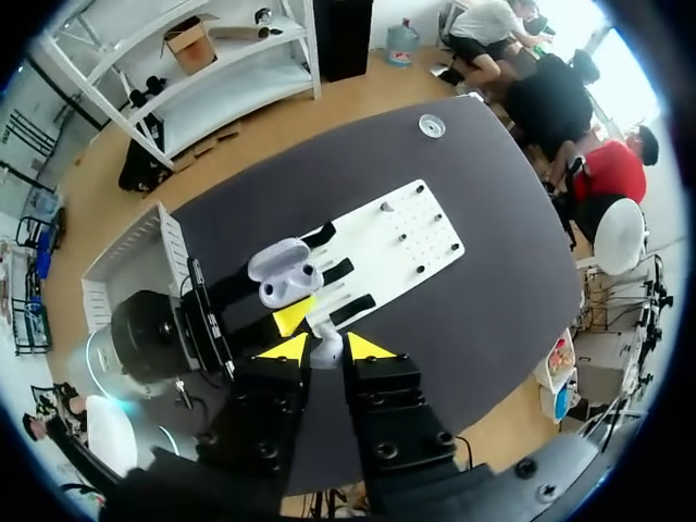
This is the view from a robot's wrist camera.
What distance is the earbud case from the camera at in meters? The camera is 0.17 metres from the earbud case.
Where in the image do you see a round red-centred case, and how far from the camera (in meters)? There isn't a round red-centred case in this view.
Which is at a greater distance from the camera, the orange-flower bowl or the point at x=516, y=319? I can't spot any orange-flower bowl.
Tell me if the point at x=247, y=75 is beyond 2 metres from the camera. no
